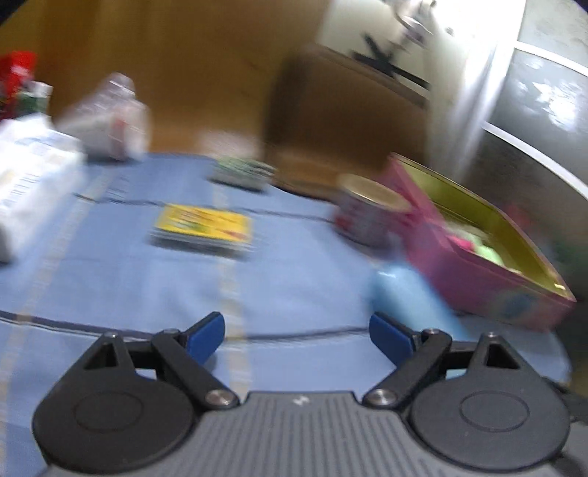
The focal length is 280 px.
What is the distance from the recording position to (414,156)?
523mm

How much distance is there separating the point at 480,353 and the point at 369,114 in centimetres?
48.0

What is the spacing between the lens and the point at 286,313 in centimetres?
19.2

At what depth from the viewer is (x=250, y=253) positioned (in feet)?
0.760

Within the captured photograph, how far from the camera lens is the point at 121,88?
282mm

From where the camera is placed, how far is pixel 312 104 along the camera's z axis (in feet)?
1.375

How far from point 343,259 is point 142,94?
39.9 centimetres

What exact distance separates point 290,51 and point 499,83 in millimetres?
511

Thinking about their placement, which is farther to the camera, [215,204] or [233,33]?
[233,33]

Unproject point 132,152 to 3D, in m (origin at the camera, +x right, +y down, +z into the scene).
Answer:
(-0.227, -0.135, 0.302)

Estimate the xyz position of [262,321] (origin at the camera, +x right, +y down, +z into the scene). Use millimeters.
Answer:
(-25, 47, 179)

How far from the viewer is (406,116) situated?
47.0 cm

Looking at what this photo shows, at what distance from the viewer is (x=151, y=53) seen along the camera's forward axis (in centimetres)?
29.2

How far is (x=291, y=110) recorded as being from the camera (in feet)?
1.377

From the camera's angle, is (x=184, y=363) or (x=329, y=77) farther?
(x=329, y=77)

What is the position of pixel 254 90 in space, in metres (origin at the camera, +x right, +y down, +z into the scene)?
(-0.078, -0.272, 0.399)

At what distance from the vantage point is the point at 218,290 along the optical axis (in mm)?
188

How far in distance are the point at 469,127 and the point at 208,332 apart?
0.720 m

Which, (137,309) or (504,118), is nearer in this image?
(137,309)

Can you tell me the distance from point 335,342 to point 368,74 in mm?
462

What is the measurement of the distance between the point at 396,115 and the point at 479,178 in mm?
278

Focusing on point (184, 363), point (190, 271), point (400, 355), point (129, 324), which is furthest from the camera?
point (190, 271)

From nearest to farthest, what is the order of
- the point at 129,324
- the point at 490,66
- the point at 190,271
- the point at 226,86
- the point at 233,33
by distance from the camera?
the point at 129,324 < the point at 190,271 < the point at 233,33 < the point at 226,86 < the point at 490,66
